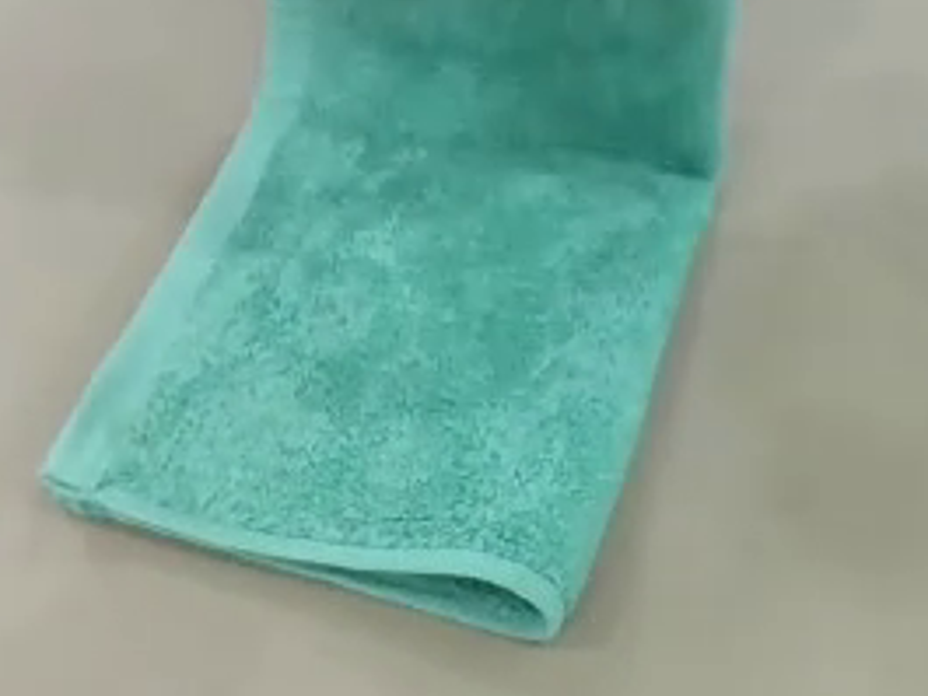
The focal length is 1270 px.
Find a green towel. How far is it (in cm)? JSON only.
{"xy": [414, 295], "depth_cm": 42.0}
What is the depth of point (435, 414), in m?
0.40
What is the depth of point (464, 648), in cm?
35.1
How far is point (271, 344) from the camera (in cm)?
40.5
